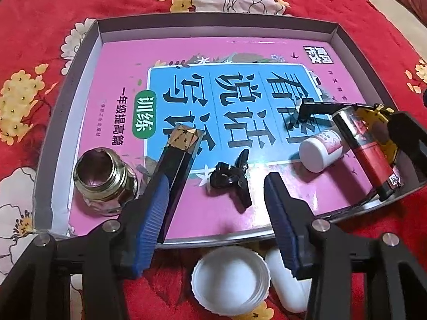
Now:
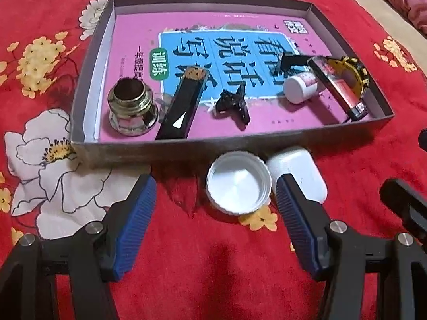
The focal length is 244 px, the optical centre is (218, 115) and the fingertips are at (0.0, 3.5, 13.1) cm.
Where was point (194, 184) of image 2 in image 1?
[179, 275]
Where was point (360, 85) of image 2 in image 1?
[394, 143]
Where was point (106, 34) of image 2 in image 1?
[87, 71]
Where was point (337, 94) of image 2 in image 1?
[366, 164]
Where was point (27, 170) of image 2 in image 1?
out of view
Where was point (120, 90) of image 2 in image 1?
[84, 169]
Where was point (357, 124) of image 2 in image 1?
[387, 205]
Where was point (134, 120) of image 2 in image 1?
[107, 204]
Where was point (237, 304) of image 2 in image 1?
out of view
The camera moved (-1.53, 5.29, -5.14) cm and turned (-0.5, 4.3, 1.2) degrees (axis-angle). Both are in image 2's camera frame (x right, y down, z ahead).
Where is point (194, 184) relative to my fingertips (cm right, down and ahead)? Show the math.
In image 1: (179, 275)
Lens distortion: too large to triangulate
Depth ≈ 18.8 cm
Right of the camera ≈ -1.8 cm
Down from the camera ≈ 5.5 cm
Offset = (right, down, depth) - fingertips = (-1.8, 5.5, 18.8) - (0.0, 3.5, 13.1) = (-1.8, 2.0, 5.7) cm
Between the fingers? no
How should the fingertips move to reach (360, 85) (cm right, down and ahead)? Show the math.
In image 1: (394, 143)
Lens distortion: too large to triangulate
Depth ≈ 23.3 cm
Right of the camera ≈ 15.6 cm
Down from the camera ≈ -3.3 cm
Offset = (right, down, depth) - fingertips = (15.6, -3.3, 23.3) - (0.0, 3.5, 13.1) = (15.6, -6.8, 10.2) cm
Between the fingers? no
